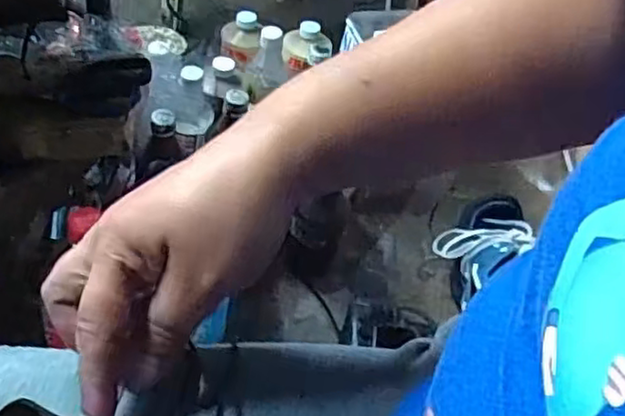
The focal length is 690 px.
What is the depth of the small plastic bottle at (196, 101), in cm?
90.6
